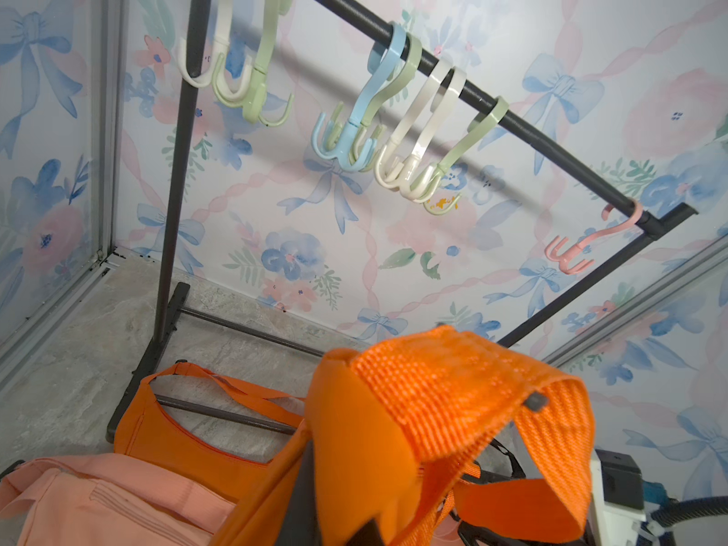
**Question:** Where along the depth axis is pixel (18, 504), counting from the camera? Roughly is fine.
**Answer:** 12 in

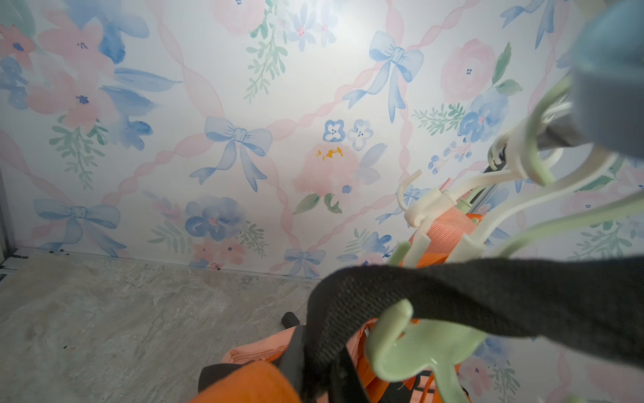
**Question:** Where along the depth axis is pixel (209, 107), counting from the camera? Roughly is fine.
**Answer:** 18 in

